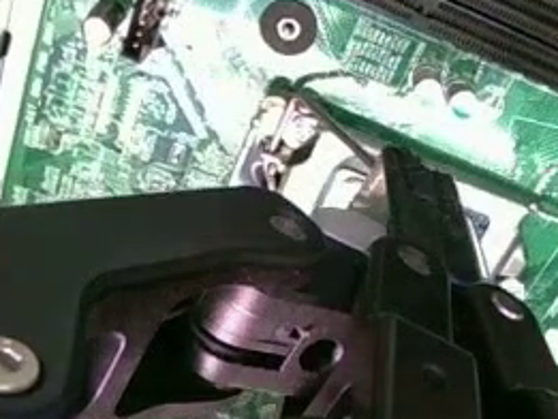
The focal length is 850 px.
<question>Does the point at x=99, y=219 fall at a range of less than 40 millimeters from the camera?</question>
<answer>no</answer>
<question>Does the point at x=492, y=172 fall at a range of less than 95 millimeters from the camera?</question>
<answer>no</answer>
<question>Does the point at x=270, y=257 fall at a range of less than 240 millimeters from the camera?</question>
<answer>yes</answer>
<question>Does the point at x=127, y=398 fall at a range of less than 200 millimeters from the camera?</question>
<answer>yes</answer>
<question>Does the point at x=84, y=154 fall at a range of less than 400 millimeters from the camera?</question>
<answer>yes</answer>
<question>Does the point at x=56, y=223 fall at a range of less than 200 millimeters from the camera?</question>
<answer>yes</answer>
